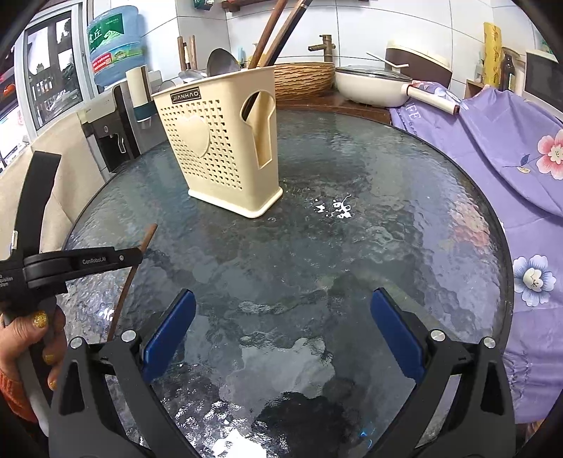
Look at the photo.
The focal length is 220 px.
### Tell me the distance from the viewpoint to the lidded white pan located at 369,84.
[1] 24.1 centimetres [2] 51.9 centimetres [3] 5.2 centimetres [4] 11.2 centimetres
[2]

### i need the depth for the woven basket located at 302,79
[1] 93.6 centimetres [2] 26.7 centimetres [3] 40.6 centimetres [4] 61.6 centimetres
[4]

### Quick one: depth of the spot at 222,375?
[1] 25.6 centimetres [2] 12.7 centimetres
[2]

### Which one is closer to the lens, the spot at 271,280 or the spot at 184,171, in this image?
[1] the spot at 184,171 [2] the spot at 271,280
[2]

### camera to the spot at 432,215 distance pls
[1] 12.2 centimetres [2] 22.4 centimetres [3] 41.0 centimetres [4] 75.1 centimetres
[2]

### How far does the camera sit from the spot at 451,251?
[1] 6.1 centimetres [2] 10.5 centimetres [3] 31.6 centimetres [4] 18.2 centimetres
[4]

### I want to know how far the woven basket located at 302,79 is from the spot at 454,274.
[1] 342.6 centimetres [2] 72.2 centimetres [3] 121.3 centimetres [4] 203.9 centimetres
[2]

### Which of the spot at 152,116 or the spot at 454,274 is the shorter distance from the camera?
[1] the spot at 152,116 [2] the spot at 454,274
[2]

